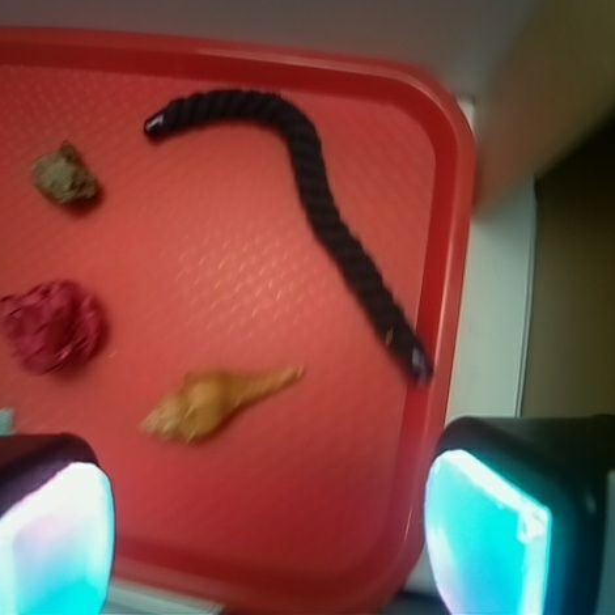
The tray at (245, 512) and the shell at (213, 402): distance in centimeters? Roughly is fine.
7

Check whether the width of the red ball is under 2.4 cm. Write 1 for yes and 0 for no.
0

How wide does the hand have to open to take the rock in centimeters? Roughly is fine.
3

